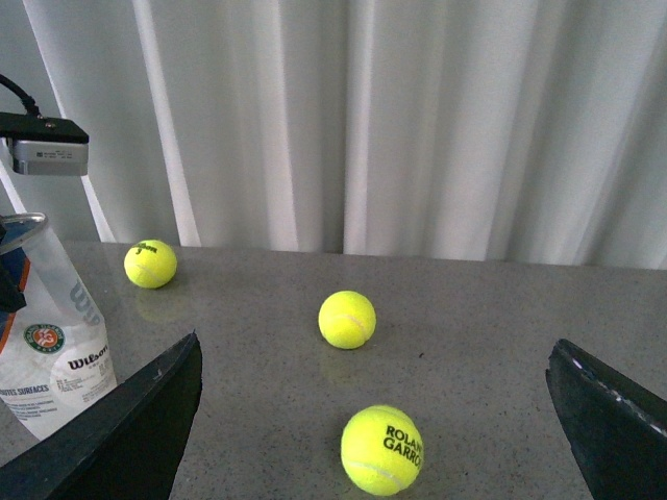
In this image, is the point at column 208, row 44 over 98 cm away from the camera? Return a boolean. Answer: false
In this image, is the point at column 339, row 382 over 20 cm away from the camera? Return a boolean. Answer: true
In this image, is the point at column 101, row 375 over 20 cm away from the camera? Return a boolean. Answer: true
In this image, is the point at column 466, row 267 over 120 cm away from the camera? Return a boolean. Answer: false
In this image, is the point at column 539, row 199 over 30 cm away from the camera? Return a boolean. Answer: true
